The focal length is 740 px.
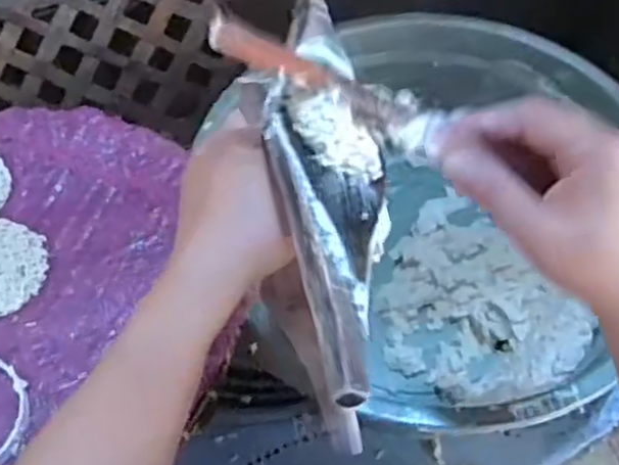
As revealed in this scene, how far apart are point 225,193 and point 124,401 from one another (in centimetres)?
11.3

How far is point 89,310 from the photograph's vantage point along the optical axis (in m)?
0.54

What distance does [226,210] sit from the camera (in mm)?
368

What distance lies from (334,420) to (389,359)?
0.23 metres

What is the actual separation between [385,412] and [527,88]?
1.269ft

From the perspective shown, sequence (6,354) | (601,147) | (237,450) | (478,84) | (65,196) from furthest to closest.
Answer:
(478,84), (237,450), (65,196), (6,354), (601,147)

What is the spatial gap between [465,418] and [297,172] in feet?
0.89

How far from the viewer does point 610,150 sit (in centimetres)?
33.9

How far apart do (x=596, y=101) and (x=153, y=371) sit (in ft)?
1.72

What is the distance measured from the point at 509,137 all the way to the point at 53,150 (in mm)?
394

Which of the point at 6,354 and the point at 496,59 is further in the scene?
the point at 496,59

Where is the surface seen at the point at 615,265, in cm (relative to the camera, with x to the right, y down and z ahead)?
(13.9, 1.5, 34.1)

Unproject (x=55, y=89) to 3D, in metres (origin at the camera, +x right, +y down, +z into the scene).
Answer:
(-0.256, -0.144, 0.743)

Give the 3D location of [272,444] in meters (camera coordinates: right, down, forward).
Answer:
(-0.035, 0.196, 0.686)

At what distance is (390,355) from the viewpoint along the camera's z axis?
0.72 metres

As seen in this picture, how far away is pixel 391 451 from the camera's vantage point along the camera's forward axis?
67.9cm

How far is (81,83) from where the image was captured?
74.8cm

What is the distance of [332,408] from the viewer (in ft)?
1.64

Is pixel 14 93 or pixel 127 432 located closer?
pixel 127 432

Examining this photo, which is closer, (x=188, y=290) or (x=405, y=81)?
(x=188, y=290)

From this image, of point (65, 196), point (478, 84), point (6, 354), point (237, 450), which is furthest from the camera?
point (478, 84)

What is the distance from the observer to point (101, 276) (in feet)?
1.81

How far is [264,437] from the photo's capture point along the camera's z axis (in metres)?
0.69
